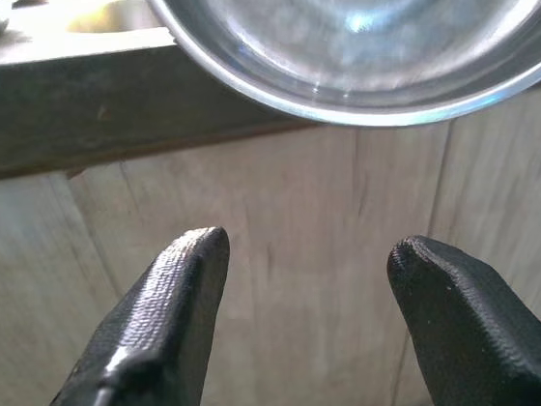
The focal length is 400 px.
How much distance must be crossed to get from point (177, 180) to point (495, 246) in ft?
1.426

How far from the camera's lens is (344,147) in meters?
0.376

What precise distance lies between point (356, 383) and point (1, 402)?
1.729ft

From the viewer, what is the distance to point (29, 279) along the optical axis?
397 mm

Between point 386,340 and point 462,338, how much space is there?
597 mm

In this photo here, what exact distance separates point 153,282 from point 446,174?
419mm

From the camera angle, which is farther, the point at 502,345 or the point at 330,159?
the point at 330,159

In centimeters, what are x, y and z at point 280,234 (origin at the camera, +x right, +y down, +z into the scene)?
(1.1, 3.4, 42.6)

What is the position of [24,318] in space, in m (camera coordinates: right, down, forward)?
(-0.262, 0.123, 0.427)

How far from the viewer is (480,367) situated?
0.204 feet

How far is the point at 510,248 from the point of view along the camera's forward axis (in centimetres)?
54.3

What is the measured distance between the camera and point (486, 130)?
0.404 meters

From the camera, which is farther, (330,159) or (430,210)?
(430,210)

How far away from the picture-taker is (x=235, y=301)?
0.474m

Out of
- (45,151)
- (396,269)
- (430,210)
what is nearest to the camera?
(396,269)

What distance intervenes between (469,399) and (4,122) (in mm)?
328

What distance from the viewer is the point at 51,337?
0.455 metres

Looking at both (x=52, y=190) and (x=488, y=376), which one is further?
(x=52, y=190)

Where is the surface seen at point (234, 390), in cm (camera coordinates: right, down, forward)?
(-5.5, 28.5, 59.8)

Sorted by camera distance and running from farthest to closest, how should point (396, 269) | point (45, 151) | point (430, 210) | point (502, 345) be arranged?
1. point (430, 210)
2. point (45, 151)
3. point (396, 269)
4. point (502, 345)

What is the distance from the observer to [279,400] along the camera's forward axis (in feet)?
2.142

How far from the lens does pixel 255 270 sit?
450 millimetres

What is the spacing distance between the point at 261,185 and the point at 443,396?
0.315 metres
